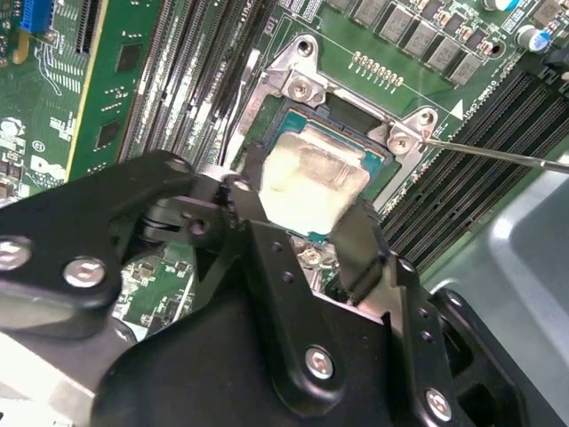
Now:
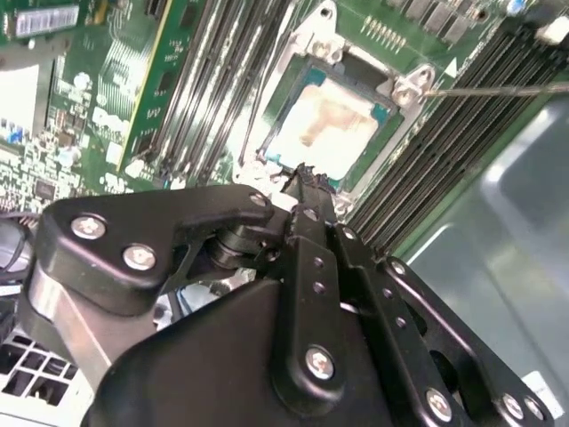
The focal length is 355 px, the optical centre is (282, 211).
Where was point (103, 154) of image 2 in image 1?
hidden
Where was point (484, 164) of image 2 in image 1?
[492, 214]
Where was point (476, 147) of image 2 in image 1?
[485, 197]
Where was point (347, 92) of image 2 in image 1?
[332, 140]
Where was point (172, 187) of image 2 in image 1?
hidden
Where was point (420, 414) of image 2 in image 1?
on the gripper
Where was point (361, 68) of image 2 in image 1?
[349, 111]
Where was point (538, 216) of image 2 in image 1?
[560, 292]
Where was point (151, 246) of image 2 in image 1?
on the gripper
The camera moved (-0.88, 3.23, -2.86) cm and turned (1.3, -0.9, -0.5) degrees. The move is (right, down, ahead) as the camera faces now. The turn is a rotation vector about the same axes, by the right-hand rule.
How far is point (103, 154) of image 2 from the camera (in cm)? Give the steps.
In image 1: hidden, so can't triangulate
Depth by eye: about 19.9 cm
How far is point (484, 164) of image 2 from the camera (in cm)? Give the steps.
In image 1: (492, 214)
Lens distortion: small
With the camera's turn undone = (492, 214) rotated by (-1.3, 0.9, 0.5) degrees = (500, 224)
Shift in y = 224 - 164 = 60 px
Pixels from centre = 224 - 211 = 13 px
Depth = (focal length * move down - pixels from centre * move ahead) / shift = (355 * 3.23 - 13 * (-2.86)) / 60 = (1146.65 - (-37.18)) / 60 = 1183.83 / 60 = 19.7 cm
